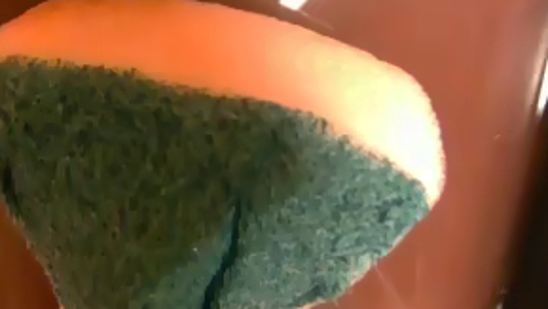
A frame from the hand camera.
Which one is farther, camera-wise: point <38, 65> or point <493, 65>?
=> Point <493, 65>
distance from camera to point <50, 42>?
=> 2.8 in
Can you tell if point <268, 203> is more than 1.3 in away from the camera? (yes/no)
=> Yes
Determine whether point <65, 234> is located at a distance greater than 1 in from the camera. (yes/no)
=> Yes
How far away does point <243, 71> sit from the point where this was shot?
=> 2.9 in
